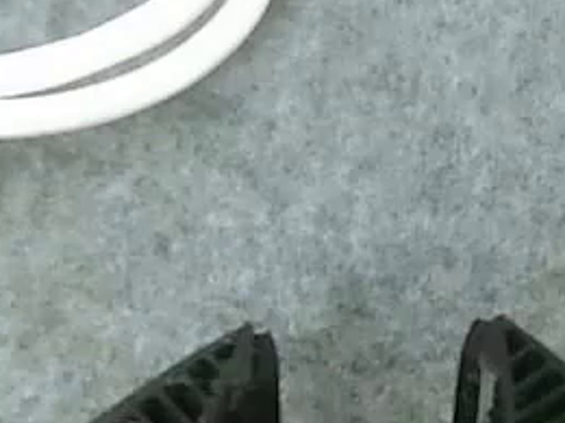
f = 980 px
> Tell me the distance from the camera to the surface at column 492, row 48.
It's 143 mm away.
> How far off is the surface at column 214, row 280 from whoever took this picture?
The depth is 139 mm.
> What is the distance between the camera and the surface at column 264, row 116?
Close to 141 mm.
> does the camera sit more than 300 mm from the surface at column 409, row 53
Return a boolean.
False
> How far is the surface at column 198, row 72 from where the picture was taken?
Its depth is about 134 mm.
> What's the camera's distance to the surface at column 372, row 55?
That's 142 mm.
